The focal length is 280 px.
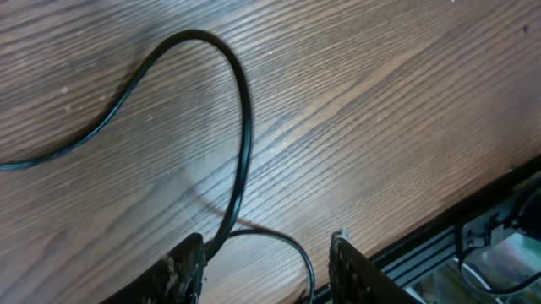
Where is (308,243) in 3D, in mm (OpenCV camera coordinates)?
(38, 92, 276)

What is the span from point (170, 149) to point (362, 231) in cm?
21.4

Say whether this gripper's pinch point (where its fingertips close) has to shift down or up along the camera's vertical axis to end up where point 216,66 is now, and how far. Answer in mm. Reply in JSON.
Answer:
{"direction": "up", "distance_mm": 91}

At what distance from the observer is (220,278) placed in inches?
10.13

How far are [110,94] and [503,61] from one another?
33.8cm

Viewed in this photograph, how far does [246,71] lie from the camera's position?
0.191 m

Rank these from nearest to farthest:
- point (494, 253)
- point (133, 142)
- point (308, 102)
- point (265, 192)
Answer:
point (133, 142)
point (308, 102)
point (265, 192)
point (494, 253)

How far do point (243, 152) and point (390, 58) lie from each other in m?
0.141

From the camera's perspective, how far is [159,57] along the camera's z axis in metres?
0.171

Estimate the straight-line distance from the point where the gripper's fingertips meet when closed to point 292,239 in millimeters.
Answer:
180

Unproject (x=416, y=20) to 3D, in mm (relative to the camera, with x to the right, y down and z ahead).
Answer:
(115, -104, 216)

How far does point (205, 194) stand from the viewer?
21.9 centimetres

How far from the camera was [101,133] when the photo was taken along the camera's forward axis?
7.00 inches

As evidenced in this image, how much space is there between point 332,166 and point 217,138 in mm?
106

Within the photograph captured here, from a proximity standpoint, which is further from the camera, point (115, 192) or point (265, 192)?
point (265, 192)

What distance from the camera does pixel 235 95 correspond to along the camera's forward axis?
195mm

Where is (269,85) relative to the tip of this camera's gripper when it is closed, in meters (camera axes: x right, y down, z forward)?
(-0.001, -0.082, 0.104)

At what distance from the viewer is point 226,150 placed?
21.0 centimetres

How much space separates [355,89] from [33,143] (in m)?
0.227

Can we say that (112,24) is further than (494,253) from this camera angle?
No

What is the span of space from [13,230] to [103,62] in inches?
5.20

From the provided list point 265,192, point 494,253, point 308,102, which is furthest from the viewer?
point 494,253

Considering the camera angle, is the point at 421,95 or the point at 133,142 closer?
the point at 133,142

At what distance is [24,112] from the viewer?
0.161 meters

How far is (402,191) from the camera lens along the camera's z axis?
0.288 m

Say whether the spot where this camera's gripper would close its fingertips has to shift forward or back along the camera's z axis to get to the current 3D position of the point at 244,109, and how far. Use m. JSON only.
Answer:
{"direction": "forward", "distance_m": 0.106}

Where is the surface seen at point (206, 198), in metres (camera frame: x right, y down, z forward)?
(-0.052, 0.037, 0.220)
